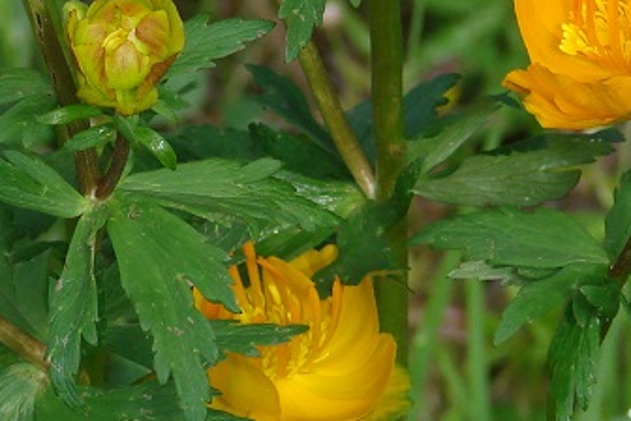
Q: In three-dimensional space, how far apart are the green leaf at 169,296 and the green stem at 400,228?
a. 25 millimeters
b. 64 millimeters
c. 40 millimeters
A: b
